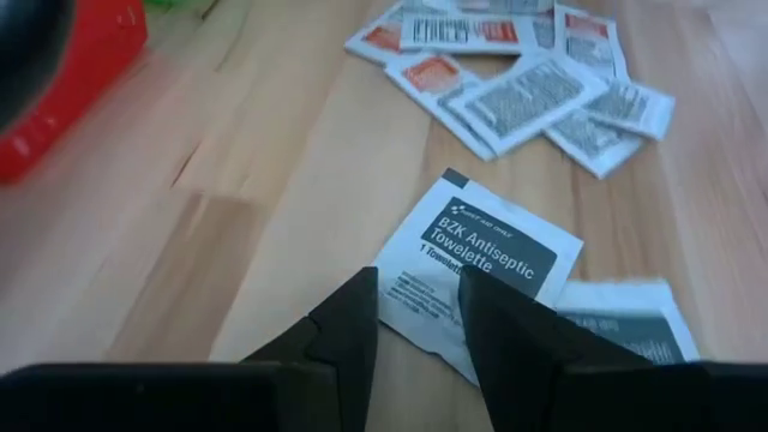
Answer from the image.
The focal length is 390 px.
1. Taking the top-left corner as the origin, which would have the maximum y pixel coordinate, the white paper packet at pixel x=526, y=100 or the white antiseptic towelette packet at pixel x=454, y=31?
the white paper packet
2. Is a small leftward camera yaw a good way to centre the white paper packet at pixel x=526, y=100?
no
